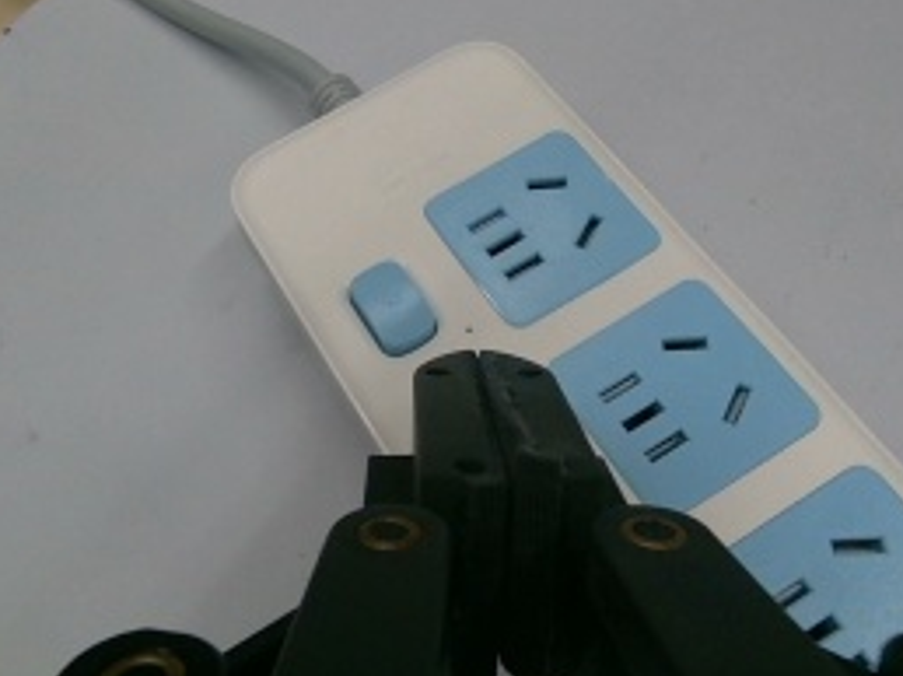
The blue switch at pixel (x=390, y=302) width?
That'd be about 1.1 centimeters.
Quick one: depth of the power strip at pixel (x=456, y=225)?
I'd estimate 14.9 centimeters.
